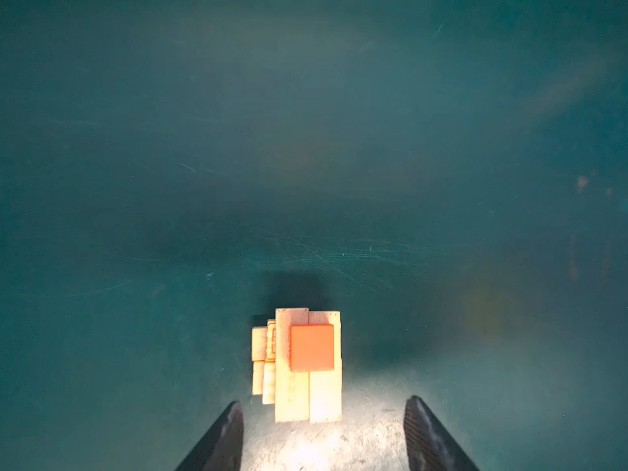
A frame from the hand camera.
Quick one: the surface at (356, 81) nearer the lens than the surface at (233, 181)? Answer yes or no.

no

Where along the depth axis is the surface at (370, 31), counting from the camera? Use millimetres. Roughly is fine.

302 mm

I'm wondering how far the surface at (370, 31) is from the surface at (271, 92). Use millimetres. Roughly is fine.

133 mm

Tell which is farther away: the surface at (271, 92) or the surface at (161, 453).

the surface at (271, 92)

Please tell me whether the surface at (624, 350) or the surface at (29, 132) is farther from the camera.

the surface at (624, 350)

